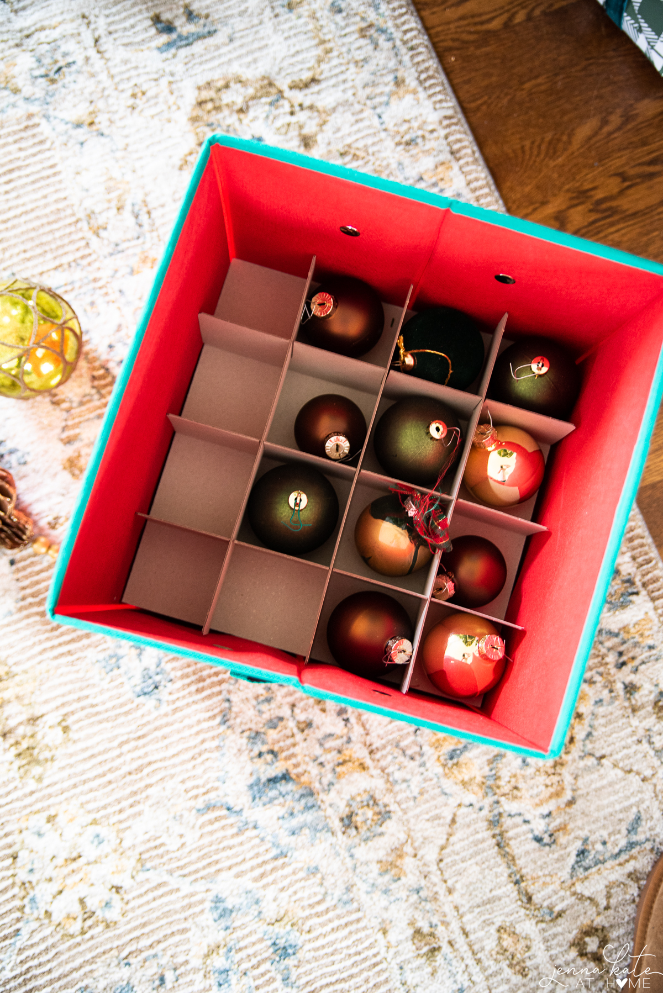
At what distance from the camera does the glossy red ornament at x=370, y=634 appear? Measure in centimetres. approximately 56.4 centimetres
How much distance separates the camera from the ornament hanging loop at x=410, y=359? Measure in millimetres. approximately 596 millimetres
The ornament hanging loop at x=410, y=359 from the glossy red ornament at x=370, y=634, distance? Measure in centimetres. approximately 22.9 centimetres
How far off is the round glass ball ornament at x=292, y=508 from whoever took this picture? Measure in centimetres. approximately 56.2 centimetres
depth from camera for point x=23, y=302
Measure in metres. approximately 0.584 metres
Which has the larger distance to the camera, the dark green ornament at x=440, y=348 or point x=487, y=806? point x=487, y=806
